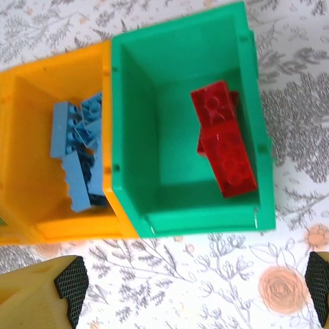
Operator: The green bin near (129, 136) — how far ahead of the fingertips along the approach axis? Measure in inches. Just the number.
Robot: 5.8
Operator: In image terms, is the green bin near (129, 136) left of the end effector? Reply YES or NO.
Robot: YES
